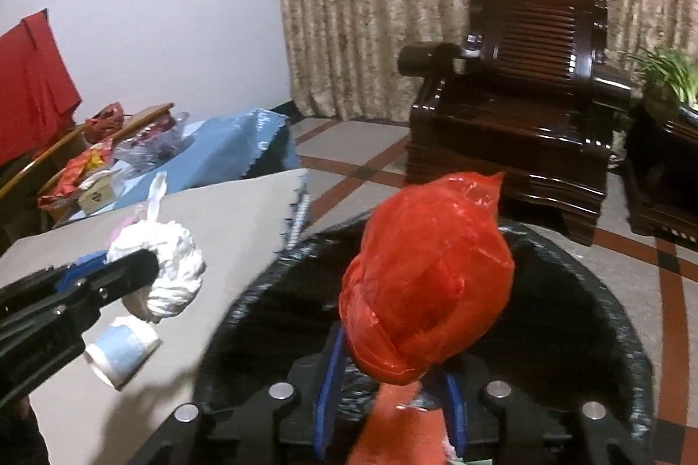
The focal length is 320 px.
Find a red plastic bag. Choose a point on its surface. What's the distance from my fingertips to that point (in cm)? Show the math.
Where the fingertips would meet: pixel (391, 335), depth ≈ 12.9 cm
Red plastic bag: pixel (427, 283), depth ≈ 7.5 cm
Ahead = object depth - fingertip depth = 7.5 - 12.9 = -5.4 cm
Right of the fingertips ≈ 0.8 cm
Down from the fingertips ≈ -2.8 cm
Total distance = √(ahead² + right² + down²) = √((-5.4)² + 0.8² + (-2.8)²) = 6.1 cm
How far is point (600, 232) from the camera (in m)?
1.065
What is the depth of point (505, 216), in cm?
118.6
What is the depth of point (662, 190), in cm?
91.5
